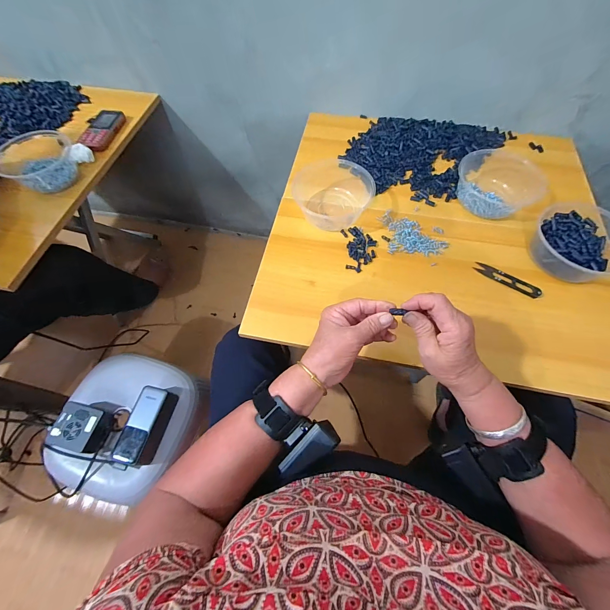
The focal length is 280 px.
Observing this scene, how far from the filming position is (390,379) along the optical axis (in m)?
0.869

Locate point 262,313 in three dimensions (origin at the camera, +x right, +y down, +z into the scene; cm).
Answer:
(-6.4, 1.3, 43.1)

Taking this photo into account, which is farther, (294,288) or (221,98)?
(221,98)

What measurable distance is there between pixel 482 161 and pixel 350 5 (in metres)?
0.372

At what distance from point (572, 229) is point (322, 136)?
1.625ft

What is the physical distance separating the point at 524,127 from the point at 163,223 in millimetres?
1202

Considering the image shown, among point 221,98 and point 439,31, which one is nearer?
point 439,31

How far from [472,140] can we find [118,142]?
0.752 metres

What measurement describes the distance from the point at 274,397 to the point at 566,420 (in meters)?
0.425

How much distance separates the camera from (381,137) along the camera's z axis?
23.99 inches

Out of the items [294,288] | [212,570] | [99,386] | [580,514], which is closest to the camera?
[212,570]

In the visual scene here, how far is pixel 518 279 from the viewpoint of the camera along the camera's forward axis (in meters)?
0.452

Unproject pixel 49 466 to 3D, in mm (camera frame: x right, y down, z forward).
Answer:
(-465, 293, 519)

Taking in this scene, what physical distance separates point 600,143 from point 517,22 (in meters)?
0.335

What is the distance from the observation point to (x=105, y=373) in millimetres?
577

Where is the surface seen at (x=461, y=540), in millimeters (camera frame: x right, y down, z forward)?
(119, 178, 216)

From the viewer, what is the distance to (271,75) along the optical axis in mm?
620

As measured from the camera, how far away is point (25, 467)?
707 mm

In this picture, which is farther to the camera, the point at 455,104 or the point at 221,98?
the point at 221,98

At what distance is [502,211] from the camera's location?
488 mm

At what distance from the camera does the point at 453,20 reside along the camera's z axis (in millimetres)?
484

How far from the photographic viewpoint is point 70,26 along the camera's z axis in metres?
0.639

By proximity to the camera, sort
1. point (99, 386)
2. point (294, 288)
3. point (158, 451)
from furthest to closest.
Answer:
point (99, 386)
point (158, 451)
point (294, 288)
